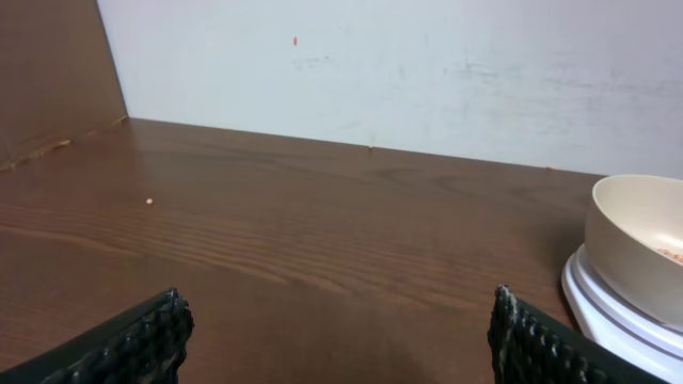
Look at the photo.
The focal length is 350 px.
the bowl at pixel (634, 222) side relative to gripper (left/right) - Right
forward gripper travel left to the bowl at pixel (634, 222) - 22 centimetres
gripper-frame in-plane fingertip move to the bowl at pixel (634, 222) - Right: 29 centimetres; down: 10 centimetres
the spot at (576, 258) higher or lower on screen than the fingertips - Higher
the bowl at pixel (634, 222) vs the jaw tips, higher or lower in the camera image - Higher
